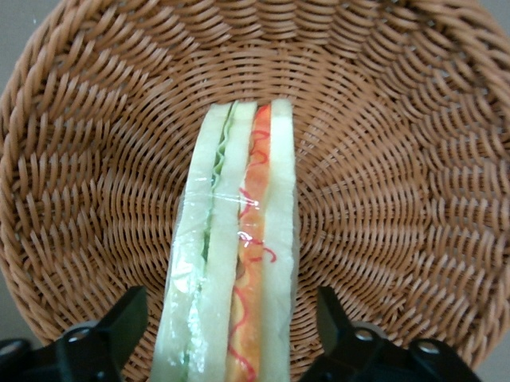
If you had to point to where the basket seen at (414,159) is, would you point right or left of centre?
right
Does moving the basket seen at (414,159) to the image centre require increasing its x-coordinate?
no
